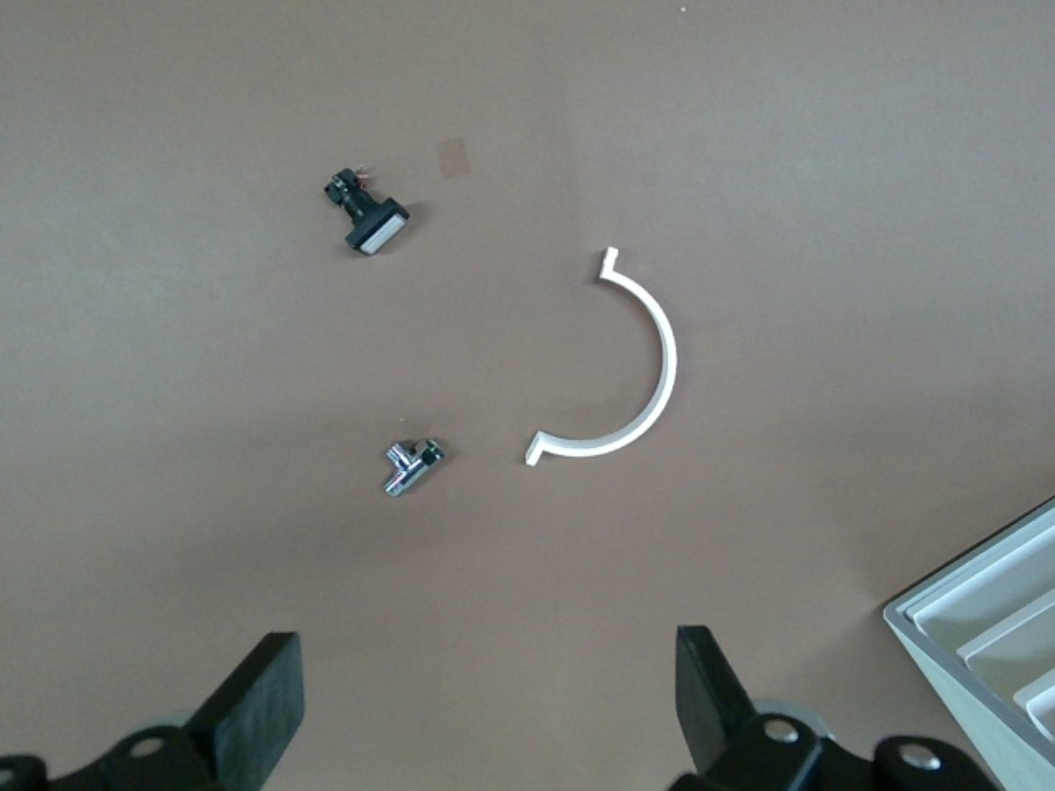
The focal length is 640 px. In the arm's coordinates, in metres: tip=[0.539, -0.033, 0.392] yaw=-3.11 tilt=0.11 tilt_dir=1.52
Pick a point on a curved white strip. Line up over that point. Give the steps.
Curved white strip: pixel (544, 444)
Spot straight below the gripper: (524, 383)
Offset right in the picture ≈ 0.016 m
Offset up in the picture ≈ -0.051 m
Picture right, in the arm's axes = (cos(yaw), sin(yaw)) = (cos(-3.11), sin(-3.11)) = (-1.000, -0.032)
Picture up, in the arm's axes = (-sin(yaw), cos(yaw)) = (0.032, -1.000)
Move = offset right * picture right + offset up * picture up = 0.016 * (-1.000, -0.032) + (-0.051) * (0.032, -1.000) = (-0.018, 0.050) m
Goal = tip + move = (0.539, -0.033) + (-0.018, 0.050) = (0.521, 0.017) m
Length of the move = sqrt((-0.018)^2 + 0.050^2) = 0.053 m
Already lined up (within 0.02 m)? 0.053 >= 0.02, so no
